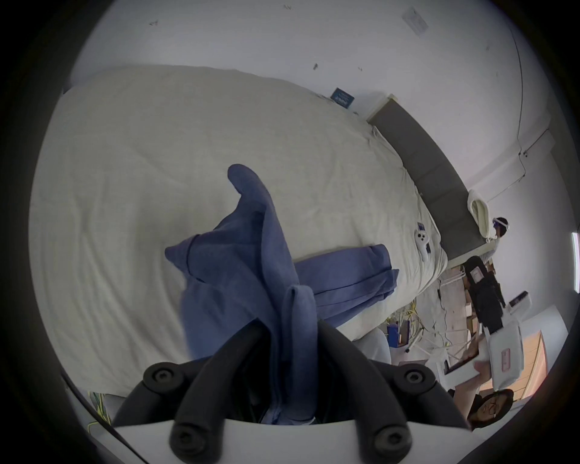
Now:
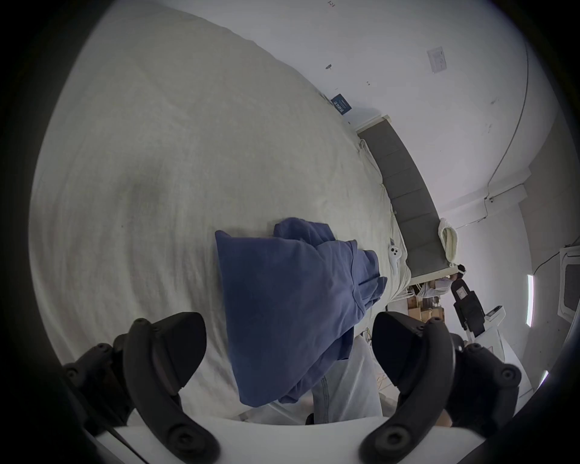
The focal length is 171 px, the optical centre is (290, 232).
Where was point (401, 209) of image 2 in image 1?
[427, 189]
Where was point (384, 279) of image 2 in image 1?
[395, 272]
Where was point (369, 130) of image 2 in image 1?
[378, 114]
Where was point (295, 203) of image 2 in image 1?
[283, 222]
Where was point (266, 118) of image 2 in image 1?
[250, 156]
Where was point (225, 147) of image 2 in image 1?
[216, 198]
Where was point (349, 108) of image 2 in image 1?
[352, 98]
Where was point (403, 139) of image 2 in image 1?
[418, 113]
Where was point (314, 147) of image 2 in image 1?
[306, 161]
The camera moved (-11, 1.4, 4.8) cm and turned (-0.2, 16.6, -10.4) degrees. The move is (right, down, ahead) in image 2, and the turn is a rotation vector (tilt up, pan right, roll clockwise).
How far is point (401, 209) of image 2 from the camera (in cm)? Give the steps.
Same point in image 1: (427, 189)
Lens distortion: too large to triangulate
Estimated depth ≈ 87.3 cm
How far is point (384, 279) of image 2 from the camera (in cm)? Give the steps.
Same point in image 1: (395, 272)
Lens distortion: too large to triangulate
Estimated depth ≈ 37.2 cm
